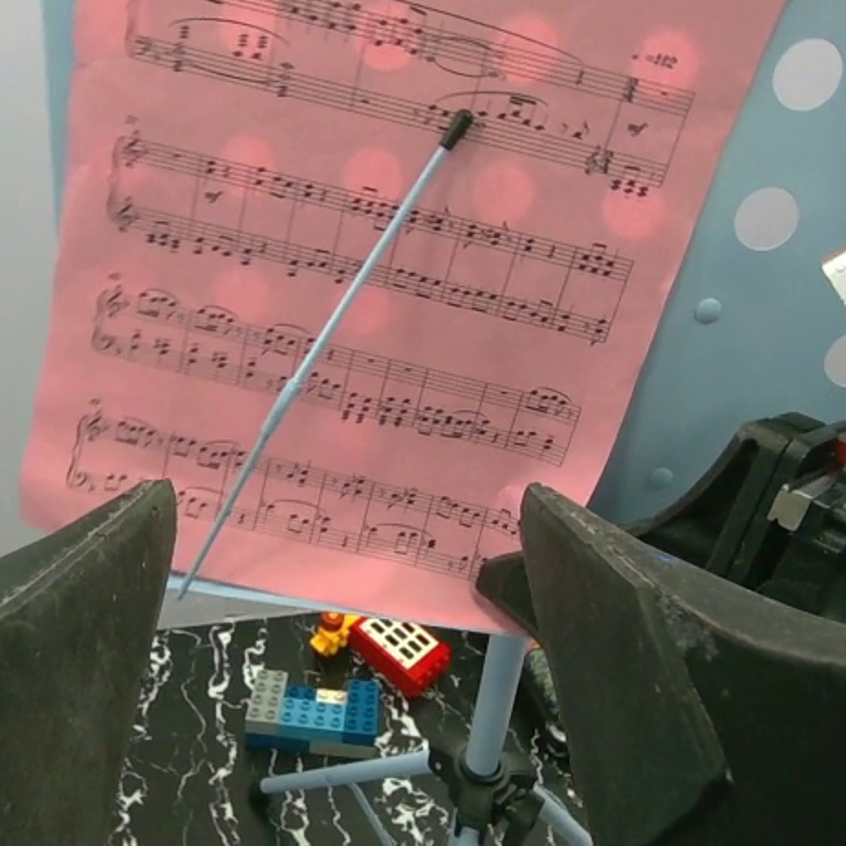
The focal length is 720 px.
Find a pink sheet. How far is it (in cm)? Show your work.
Pixel: (257, 108)
Opposite edges: (63, 231), (663, 302)
Span in the image = √((663 - 63)² + (302 - 231)²) = 604 px
Physical span ≈ 20.8 cm
Depth = focal length × physical span / span in the image = 720 × 20.8 / 604 = 24.8 cm
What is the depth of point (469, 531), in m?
0.266
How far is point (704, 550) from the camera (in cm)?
19.6
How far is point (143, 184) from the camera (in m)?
0.243
